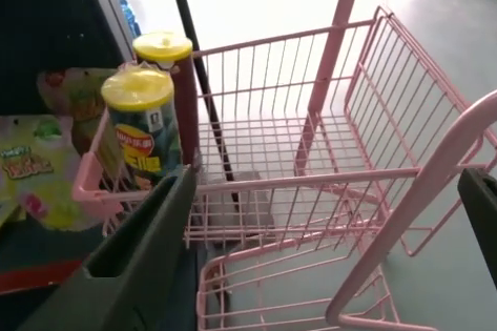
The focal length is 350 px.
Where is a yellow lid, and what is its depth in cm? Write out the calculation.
Location: (138, 89)
Endpoints: (102, 88), (172, 88)
Span in pixels = 172 − 102 = 70 px
True span ≈ 6.7 cm
Distance from the camera = focal length × true span / span in pixels = 350 × 6.7 / 70 = 33.5 cm
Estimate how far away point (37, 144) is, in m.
0.512
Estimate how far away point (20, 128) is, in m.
0.512
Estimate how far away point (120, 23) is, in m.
0.627
